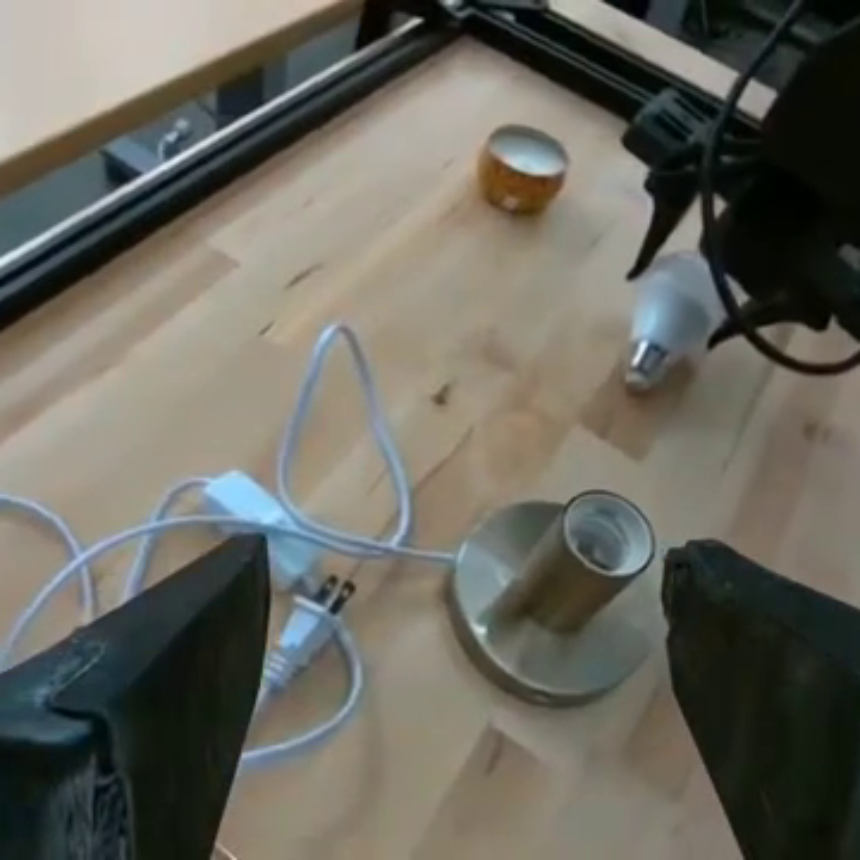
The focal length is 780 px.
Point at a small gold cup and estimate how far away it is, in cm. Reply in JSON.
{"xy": [526, 168], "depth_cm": 52.8}
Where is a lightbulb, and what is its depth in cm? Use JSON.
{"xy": [674, 306], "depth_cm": 46.8}
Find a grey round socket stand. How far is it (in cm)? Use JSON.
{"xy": [562, 586], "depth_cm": 32.3}
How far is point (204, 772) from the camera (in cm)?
8.1
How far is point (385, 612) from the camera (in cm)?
36.1
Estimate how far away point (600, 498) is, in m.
0.32
